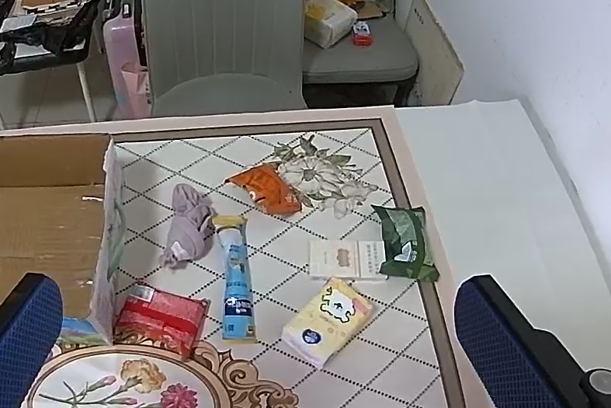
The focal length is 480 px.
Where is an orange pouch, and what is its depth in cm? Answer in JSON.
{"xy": [269, 187], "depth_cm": 63.2}
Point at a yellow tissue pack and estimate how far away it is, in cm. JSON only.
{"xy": [328, 319], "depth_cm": 51.5}
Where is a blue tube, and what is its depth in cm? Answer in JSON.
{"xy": [237, 283], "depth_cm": 57.1}
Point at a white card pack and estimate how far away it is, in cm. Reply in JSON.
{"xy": [342, 259], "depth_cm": 59.9}
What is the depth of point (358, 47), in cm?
134.5
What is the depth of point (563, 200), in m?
0.679
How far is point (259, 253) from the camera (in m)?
0.615
